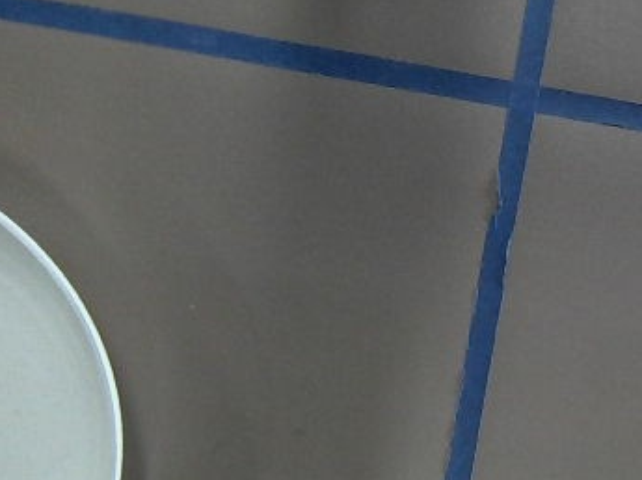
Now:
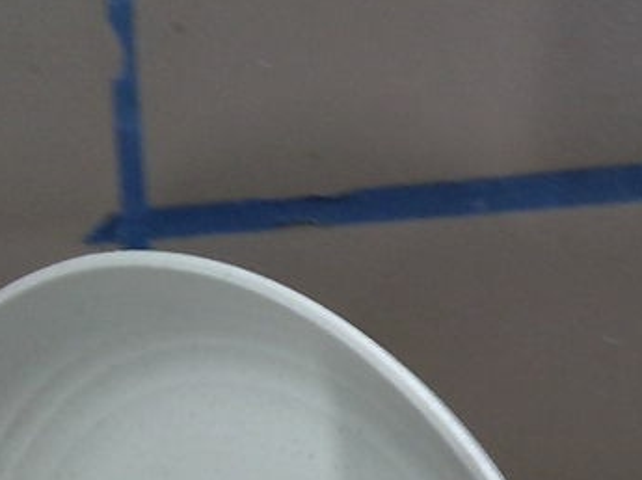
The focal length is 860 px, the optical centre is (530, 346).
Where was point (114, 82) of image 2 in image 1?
out of view
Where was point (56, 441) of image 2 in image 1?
out of view
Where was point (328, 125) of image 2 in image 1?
out of view
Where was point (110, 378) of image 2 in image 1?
out of view
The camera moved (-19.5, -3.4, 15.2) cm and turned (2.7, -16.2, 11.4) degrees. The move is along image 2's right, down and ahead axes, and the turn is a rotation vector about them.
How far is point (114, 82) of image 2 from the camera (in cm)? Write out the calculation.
Match in image 1: out of view, so can't triangulate
Depth ≈ 26.9 cm
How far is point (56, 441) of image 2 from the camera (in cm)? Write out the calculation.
Match in image 1: out of view, so can't triangulate
Depth ≈ 20.2 cm
